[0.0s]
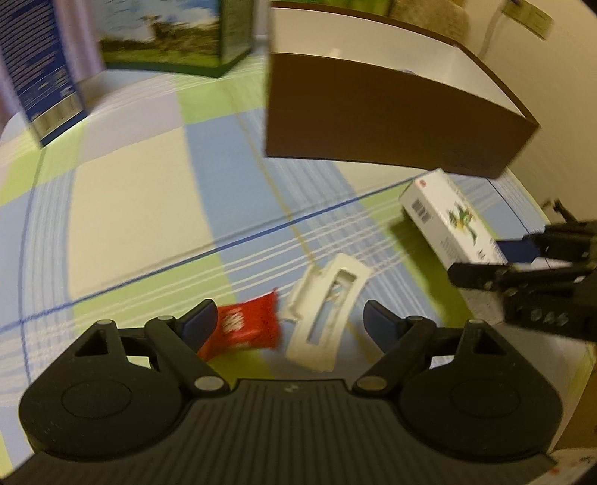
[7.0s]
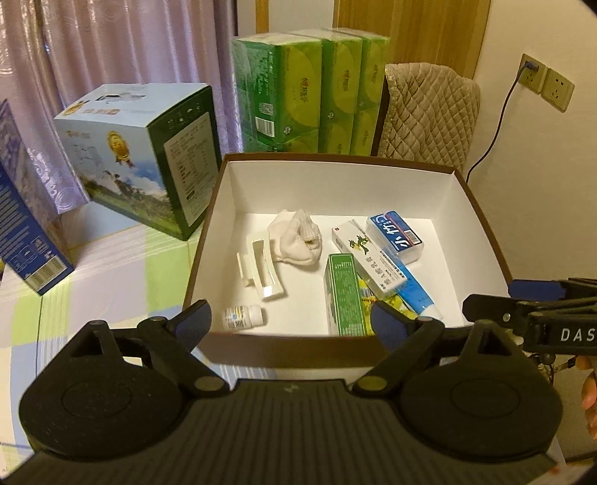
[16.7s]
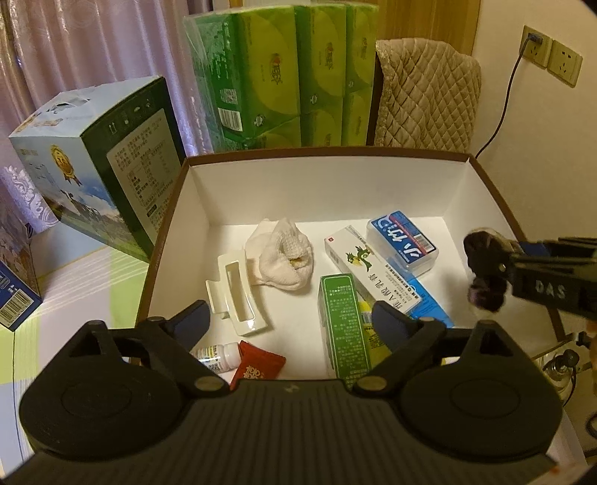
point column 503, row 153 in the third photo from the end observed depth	0.304 m.
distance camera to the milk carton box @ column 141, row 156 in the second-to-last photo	0.317 m.
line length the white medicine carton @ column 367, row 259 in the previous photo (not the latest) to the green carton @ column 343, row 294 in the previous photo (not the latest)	0.083 m.
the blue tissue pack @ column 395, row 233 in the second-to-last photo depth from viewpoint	0.414 m.
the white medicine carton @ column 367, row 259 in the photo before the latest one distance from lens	0.383 m.
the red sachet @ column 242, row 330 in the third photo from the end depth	0.192 m.
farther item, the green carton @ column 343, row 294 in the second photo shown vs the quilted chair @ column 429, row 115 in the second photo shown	The quilted chair.
